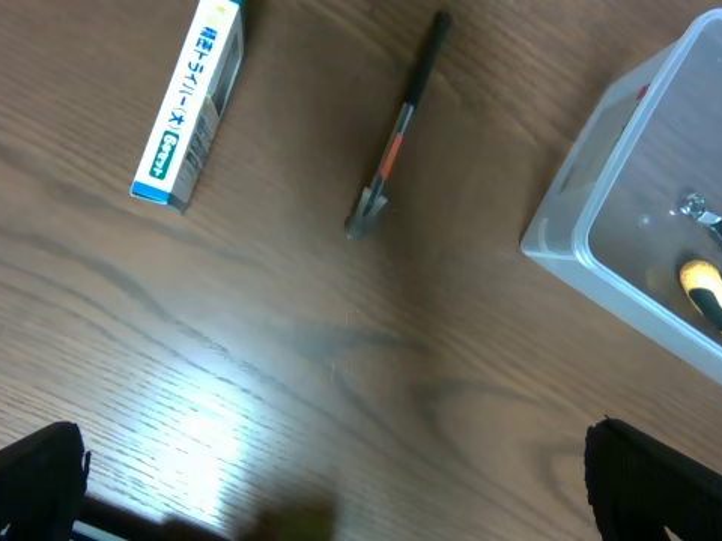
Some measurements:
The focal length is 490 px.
Q: Quick one: fingertip distance to the screwdriver at x=710, y=292 in cm?
A: 40.8 cm.
Q: Looking down the gripper's axis, how far ahead of the tips is the box at x=209, y=62 in cm?
A: 23.2 cm.
Q: How much do the fingers need to go left or right to get in line with the metal wrench in cm?
A: Right 28.9 cm.
Q: distance left right from fingers to the box at x=209, y=62 in cm?
A: Left 7.9 cm.
